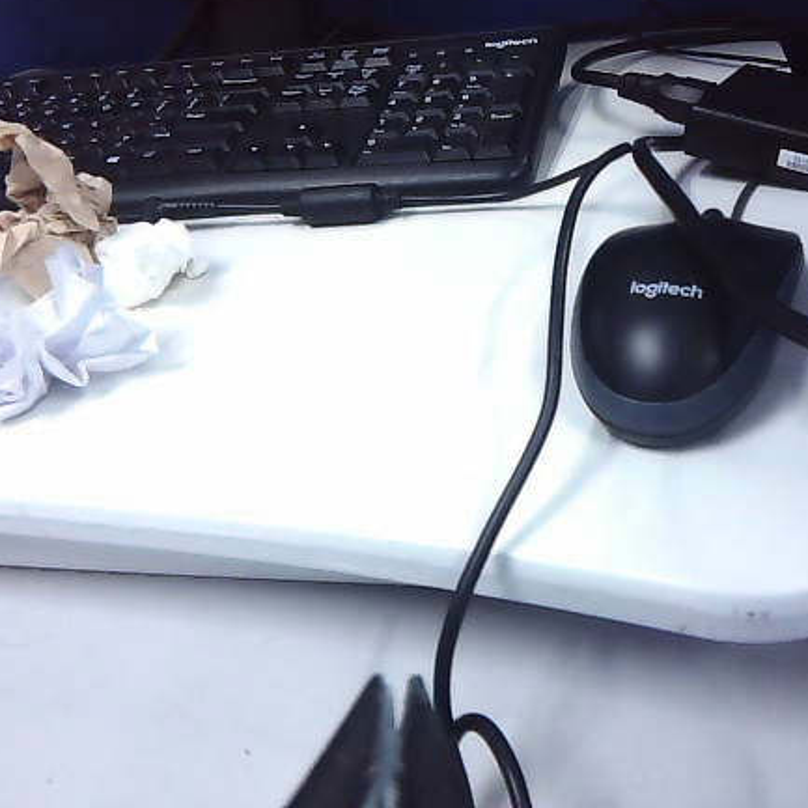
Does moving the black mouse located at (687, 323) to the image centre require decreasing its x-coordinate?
yes
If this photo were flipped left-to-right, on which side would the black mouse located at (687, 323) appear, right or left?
left
